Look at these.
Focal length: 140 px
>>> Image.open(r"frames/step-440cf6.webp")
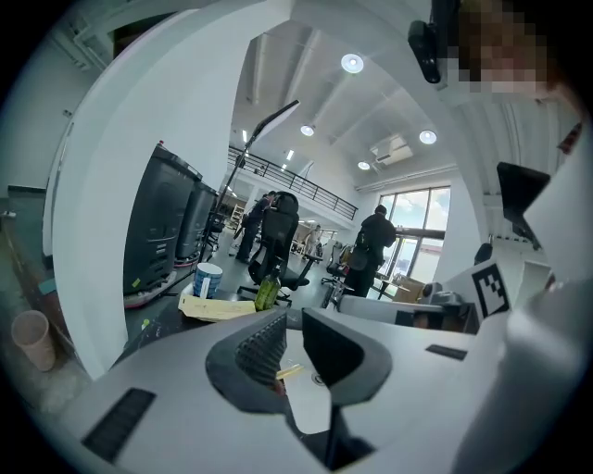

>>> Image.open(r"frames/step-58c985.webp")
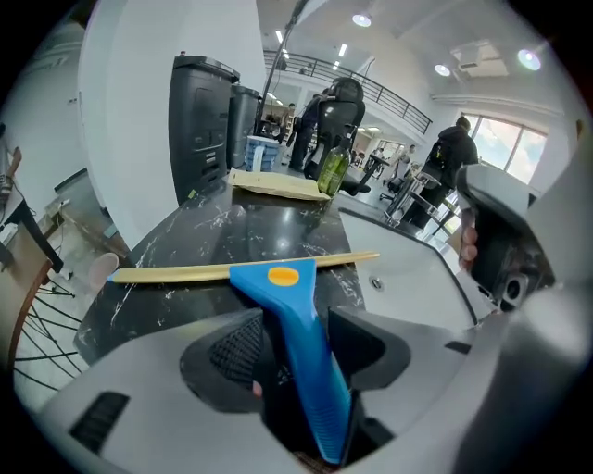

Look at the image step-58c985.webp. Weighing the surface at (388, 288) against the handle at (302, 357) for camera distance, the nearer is the handle at (302, 357).
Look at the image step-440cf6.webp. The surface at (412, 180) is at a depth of 3.97 metres.
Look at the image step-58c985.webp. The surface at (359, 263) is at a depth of 0.21 metres.
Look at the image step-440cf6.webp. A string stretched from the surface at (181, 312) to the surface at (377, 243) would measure 1.98 metres.
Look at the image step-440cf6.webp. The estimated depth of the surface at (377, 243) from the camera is 1.70 metres.
